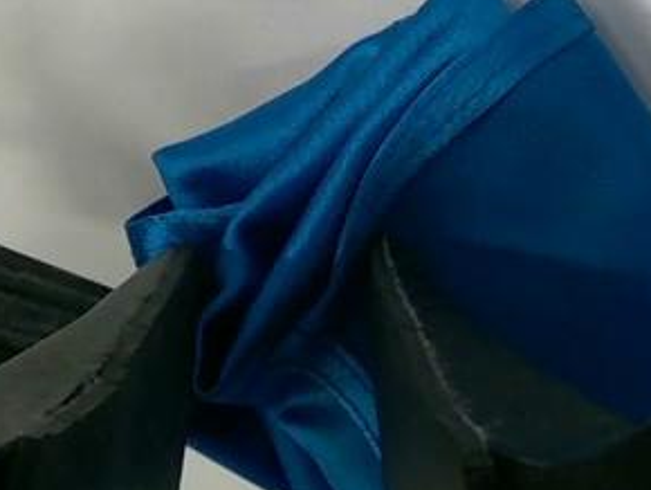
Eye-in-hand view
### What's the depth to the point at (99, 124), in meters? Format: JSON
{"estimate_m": 0.245}

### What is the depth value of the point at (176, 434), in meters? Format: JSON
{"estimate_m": 0.128}

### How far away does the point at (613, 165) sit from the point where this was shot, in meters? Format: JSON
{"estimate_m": 0.129}

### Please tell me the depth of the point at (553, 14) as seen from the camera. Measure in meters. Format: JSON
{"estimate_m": 0.128}

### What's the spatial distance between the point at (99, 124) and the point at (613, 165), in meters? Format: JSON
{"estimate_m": 0.158}

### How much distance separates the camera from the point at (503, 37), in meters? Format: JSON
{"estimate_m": 0.131}

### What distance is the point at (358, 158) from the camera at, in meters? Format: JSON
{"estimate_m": 0.139}

